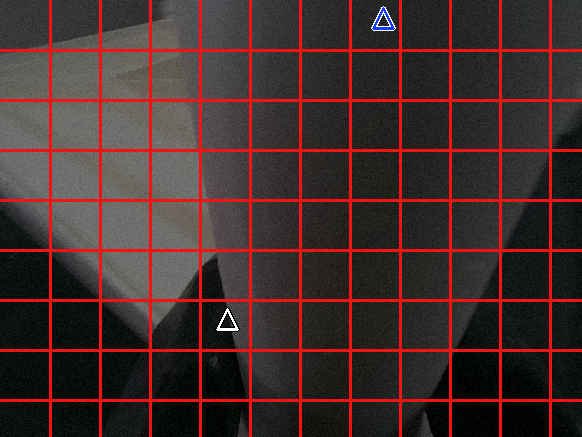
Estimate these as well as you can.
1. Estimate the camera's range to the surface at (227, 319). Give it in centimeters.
6.1 cm
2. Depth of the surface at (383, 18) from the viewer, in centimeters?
3.9 cm
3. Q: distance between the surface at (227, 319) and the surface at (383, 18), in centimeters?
4.8 cm
